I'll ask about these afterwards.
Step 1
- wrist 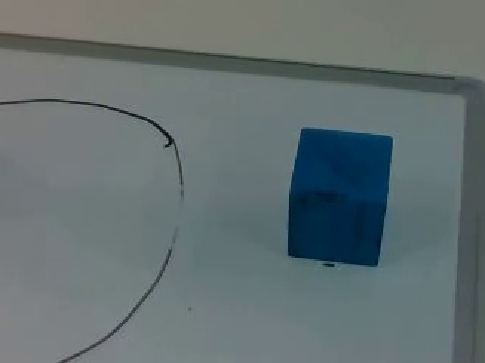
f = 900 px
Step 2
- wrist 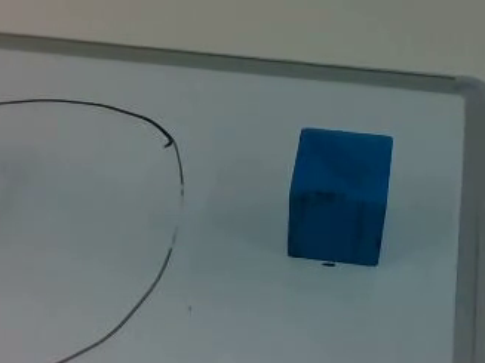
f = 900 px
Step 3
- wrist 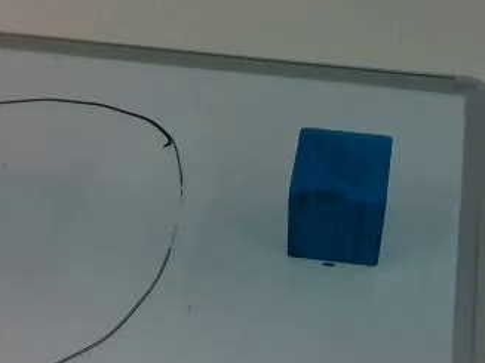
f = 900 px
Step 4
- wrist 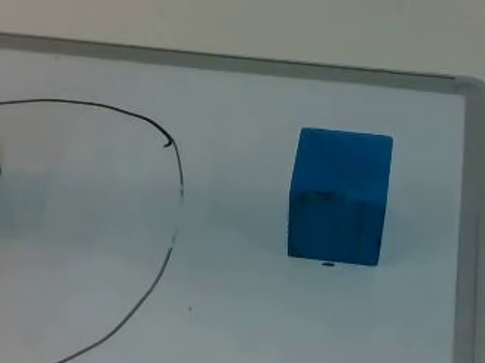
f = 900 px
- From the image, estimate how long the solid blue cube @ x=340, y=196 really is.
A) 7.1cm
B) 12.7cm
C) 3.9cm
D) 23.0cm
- A) 7.1cm
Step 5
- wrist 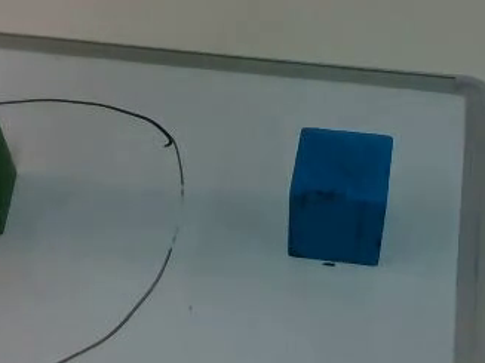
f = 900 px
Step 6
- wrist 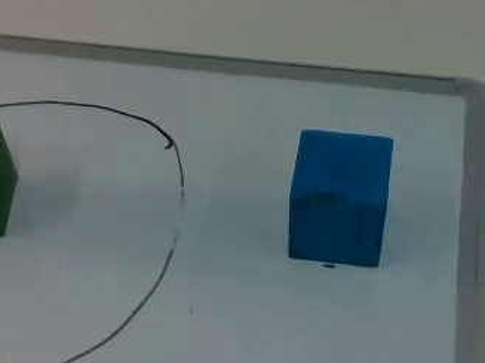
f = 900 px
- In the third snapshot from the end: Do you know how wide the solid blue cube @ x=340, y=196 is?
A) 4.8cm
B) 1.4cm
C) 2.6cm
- A) 4.8cm
